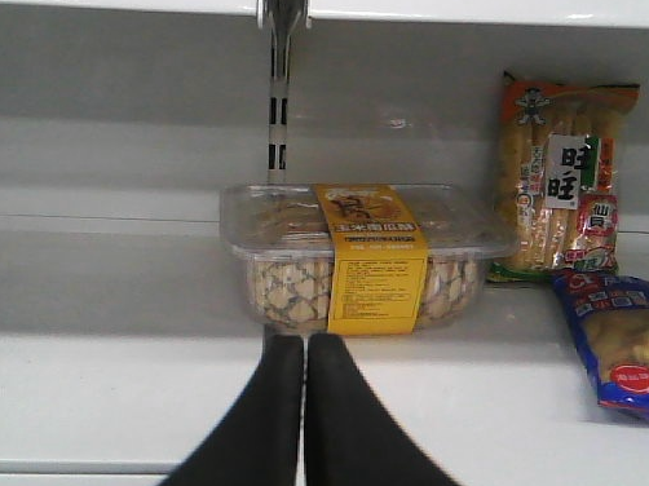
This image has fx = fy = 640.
[request] Is the blue snack bag at 648,345 lost if only the left half of the frame is kept?
a) yes
b) no
[reply] a
[request] Moving sideways at a steady speed, the blue snack bag at 648,345 would exit the picture slowest by heading which way, left or right?
a) right
b) left
[reply] b
